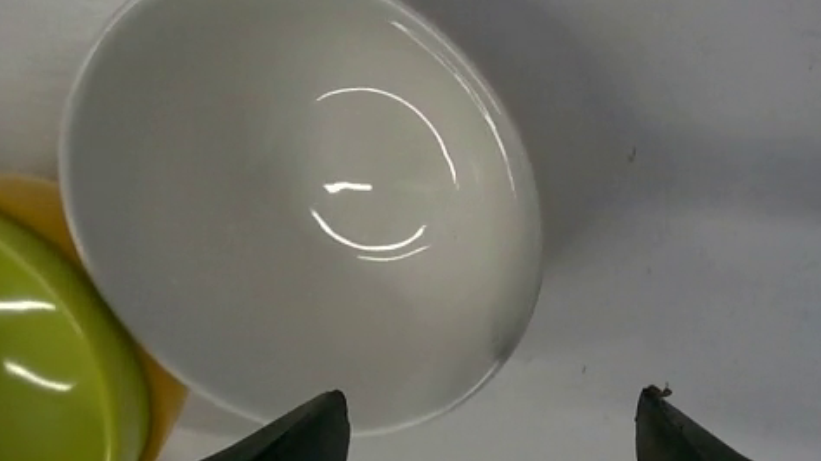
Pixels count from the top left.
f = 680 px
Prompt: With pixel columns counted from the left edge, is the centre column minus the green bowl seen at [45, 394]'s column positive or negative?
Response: positive

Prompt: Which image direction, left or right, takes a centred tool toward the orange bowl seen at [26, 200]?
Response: left

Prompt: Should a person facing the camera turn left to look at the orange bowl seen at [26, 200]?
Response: no

